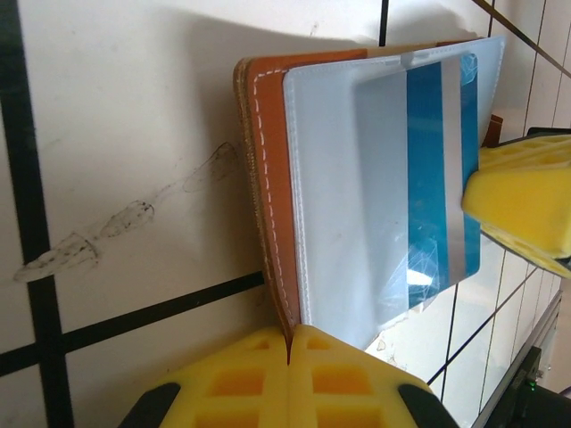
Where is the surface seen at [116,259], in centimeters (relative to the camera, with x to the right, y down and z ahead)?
(-3.2, 0.8, 6.6)

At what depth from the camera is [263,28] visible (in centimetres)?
8.1

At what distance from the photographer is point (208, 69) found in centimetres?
7.3

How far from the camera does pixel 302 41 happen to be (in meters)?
0.09

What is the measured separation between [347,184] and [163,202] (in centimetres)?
4.5

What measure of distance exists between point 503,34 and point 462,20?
59 millimetres

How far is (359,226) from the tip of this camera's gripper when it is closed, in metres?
0.04

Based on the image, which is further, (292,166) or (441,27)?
(441,27)

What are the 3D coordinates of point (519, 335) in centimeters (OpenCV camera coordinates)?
(26.2, 13.3, 38.8)

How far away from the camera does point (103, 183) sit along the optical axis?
0.06 meters

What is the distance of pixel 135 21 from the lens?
62 mm

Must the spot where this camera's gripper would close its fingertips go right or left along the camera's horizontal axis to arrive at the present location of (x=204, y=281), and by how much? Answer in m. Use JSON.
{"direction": "left", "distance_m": 0.020}

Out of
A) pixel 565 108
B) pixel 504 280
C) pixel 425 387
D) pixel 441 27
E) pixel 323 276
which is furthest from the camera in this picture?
pixel 565 108

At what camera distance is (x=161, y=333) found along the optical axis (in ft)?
0.25

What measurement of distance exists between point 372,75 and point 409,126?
0.02 meters

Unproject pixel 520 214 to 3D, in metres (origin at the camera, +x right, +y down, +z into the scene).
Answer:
(0.084, -0.001, 0.124)

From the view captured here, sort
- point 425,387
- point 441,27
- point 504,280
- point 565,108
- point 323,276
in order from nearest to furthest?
point 425,387
point 323,276
point 441,27
point 504,280
point 565,108

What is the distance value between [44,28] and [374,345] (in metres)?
0.14

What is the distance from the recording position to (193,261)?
0.08 meters

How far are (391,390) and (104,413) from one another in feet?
0.18

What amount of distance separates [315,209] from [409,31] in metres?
0.09

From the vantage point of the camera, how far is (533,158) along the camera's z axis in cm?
13.3

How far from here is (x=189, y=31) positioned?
0.07 meters

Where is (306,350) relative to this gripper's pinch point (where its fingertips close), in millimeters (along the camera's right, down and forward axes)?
(4, -5, -17)

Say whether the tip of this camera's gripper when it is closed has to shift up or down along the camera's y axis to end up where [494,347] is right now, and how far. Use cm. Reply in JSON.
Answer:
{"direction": "down", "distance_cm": 8.1}

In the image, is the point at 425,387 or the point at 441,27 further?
the point at 441,27

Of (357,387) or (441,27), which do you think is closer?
(357,387)
